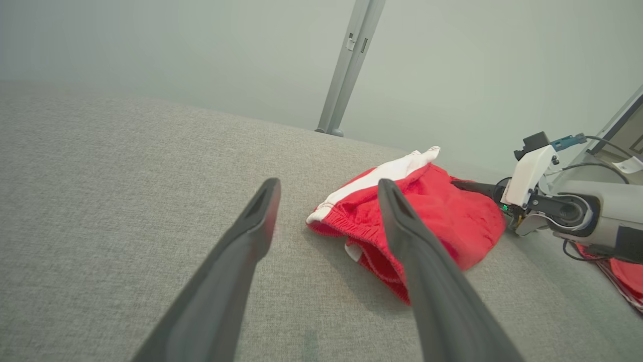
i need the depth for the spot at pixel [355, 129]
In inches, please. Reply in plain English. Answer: In this image, the depth of the spot at pixel [355, 129] is roughly 30.5 inches.
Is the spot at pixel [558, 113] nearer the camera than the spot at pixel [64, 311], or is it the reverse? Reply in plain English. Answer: In this photo, of the spot at pixel [558, 113] and the spot at pixel [64, 311], the one closer to the camera is the spot at pixel [64, 311].
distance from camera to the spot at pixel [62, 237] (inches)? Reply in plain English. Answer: From the look of it, the spot at pixel [62, 237] is 6.3 inches from the camera.
